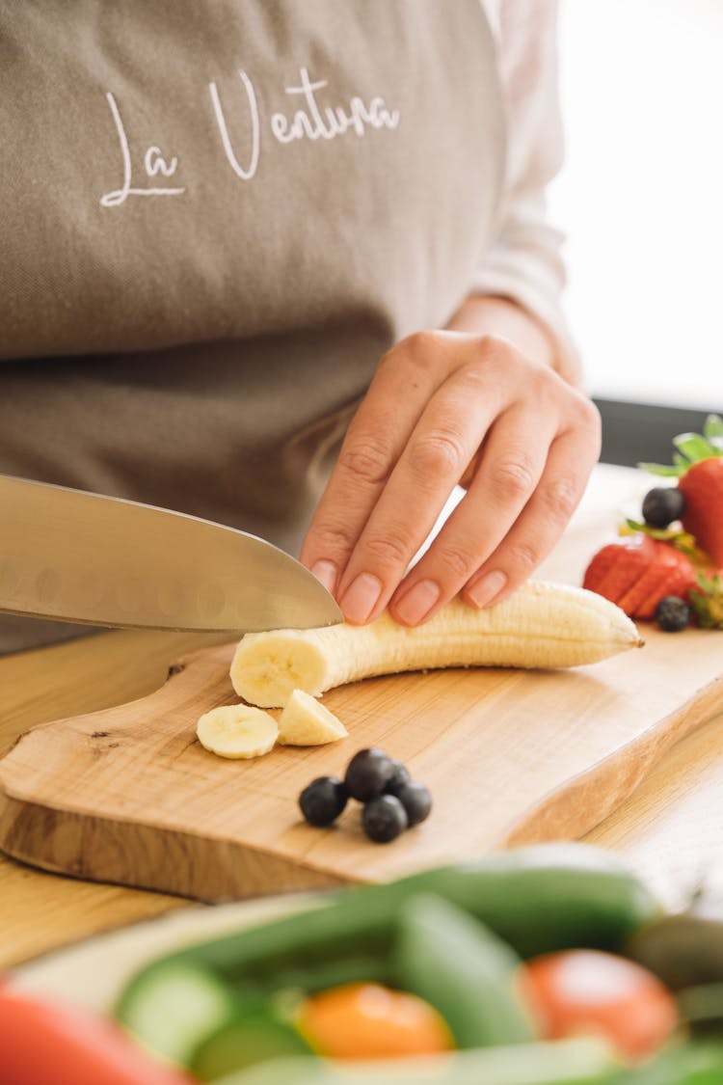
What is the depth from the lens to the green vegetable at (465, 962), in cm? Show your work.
Opposite edges: (406, 901), (530, 1043)
True span across the line of sight ≈ 3.5 cm
Span in pixels = √((530 − 406)² + (1043 − 901)²) = 189 px
Focal length ≈ 2430 px
Distance = focal length × true span / span in pixels = 2430 × 3.5 / 189 = 45.0 cm
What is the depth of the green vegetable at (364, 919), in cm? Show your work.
Opposite edges: (139, 970), (653, 909)
True span across the line of sight ≈ 11.8 cm
Span in pixels = √((653 − 139)² + (970 − 909)²) = 518 px
Distance = focal length × true span / span in pixels = 2430 × 11.8 / 518 = 55.4 cm
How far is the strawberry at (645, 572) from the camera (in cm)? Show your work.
Opposite edges: (605, 546), (684, 598)
True span across the line of sight ≈ 3.6 cm
Span in pixels = √((684 − 605)² + (598 − 546)²) = 95 px
Distance = focal length × true span / span in pixels = 2430 × 3.6 / 95 = 92.1 cm
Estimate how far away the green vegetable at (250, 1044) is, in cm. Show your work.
Opposite edges: (191, 1074), (305, 1043)
True span across the line of sight ≈ 2.2 cm
Span in pixels = √((305 − 191)² + (1074 − 1043)²) = 118 px
Distance = focal length × true span / span in pixels = 2430 × 2.2 / 118 = 45.3 cm
